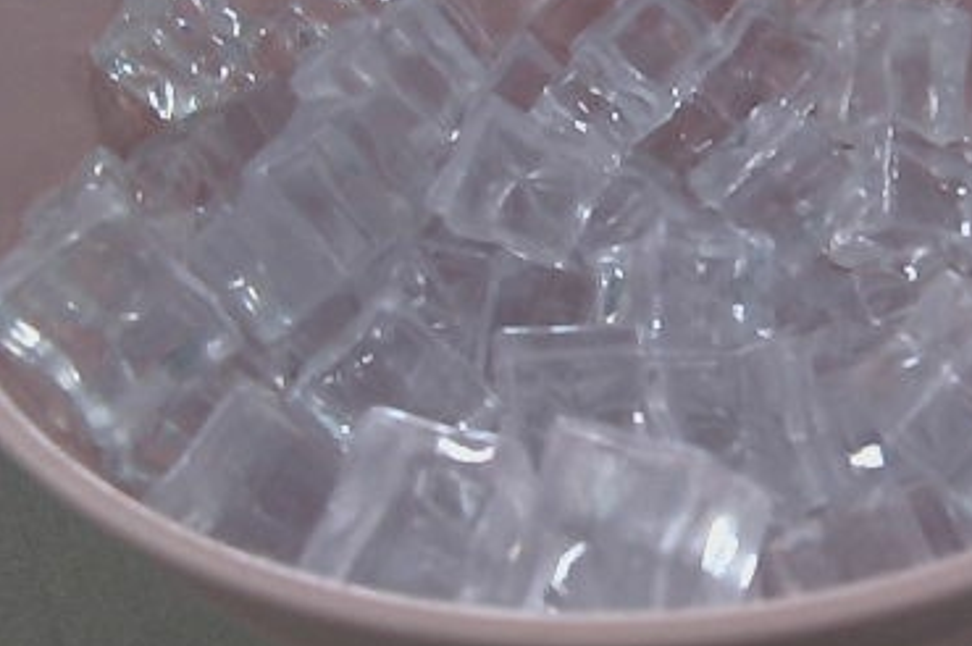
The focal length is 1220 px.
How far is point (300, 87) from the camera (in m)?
0.220
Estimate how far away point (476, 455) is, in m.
0.143
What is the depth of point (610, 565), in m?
0.135
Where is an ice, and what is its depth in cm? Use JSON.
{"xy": [426, 513], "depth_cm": 14.0}
